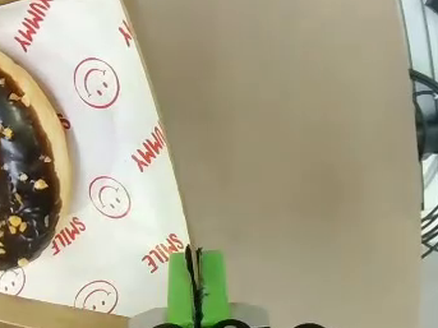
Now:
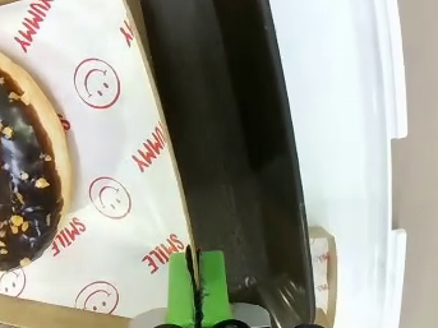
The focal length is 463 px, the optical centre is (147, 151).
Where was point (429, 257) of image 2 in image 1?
[244, 252]
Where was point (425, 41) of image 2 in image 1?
out of view
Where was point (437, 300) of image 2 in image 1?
[278, 304]
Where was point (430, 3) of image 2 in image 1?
out of view
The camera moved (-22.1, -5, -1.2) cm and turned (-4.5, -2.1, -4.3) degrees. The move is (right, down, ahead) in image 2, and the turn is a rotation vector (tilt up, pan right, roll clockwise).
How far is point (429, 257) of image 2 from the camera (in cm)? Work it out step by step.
Same point in image 1: (244, 252)
Lens distortion: too large to triangulate
Estimated depth ≈ 45.9 cm
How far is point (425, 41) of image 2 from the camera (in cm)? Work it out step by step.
Same point in image 1: out of view, so can't triangulate
Estimated depth ≈ 36.7 cm
